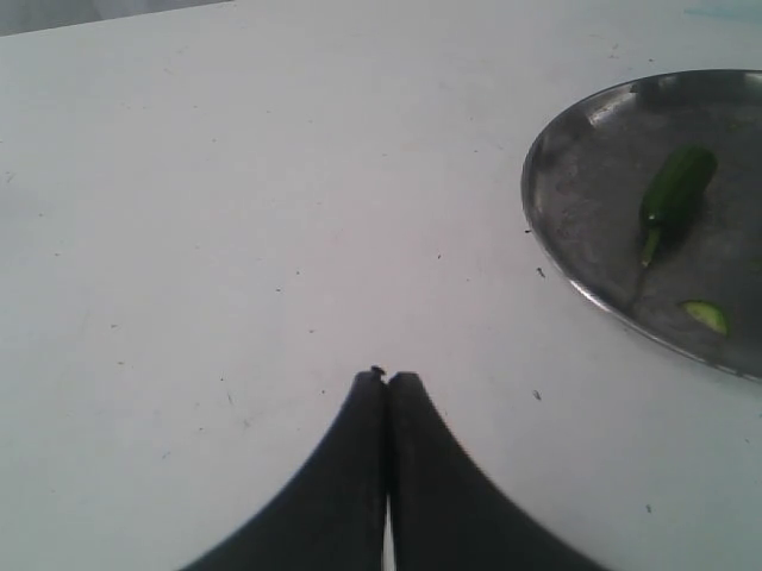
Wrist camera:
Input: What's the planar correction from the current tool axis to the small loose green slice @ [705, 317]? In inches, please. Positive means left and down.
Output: (-6, 2)
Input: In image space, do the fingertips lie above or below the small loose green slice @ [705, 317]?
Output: below
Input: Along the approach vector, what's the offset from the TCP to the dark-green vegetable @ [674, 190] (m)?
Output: 0.20
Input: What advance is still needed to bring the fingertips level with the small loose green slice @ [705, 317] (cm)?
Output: 14
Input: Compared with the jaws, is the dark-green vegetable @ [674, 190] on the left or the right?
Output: right
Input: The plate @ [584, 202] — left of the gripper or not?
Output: no
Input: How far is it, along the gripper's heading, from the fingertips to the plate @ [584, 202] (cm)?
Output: 23
